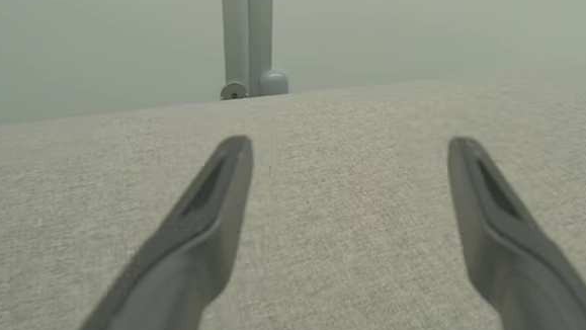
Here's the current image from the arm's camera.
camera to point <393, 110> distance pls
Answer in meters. That's 0.348 m.
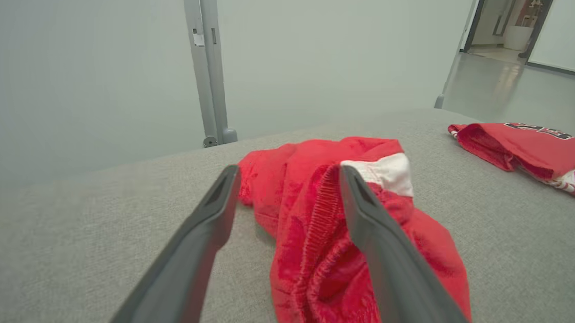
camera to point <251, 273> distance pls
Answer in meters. That's 0.196 m.
